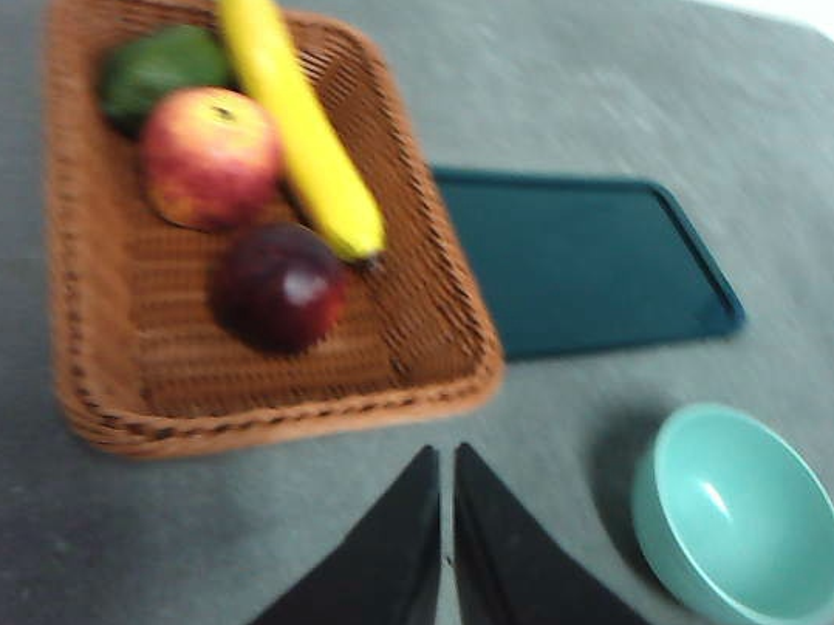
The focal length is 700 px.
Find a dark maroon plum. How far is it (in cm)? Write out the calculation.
Pixel: (279, 288)
Endpoints: (239, 338), (320, 238)
Span in the image = √((320 - 239)² + (338 - 238)²) = 129 px
True span ≈ 6.1 cm
Distance from the camera = focal length × true span / span in the image = 700 × 6.1 / 129 = 33.1 cm
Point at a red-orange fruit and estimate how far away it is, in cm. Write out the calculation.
Pixel: (208, 157)
Endpoints: (142, 165), (279, 147)
Span in the image = √((279 - 142)² + (165 - 147)²) = 138 px
True span ≈ 6.8 cm
Distance from the camera = focal length × true span / span in the image = 700 × 6.8 / 138 = 34.5 cm
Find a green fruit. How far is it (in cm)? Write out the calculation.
Pixel: (160, 67)
Endpoints: (101, 105), (218, 42)
Span in the image = √((218 - 101)² + (105 - 42)²) = 133 px
True span ≈ 7.5 cm
Distance from the camera = focal length × true span / span in the image = 700 × 7.5 / 133 = 39.5 cm
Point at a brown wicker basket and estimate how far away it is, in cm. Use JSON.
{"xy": [113, 344], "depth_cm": 30.6}
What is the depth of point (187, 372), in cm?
34.2
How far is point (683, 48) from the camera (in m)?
0.832
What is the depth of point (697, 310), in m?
0.540
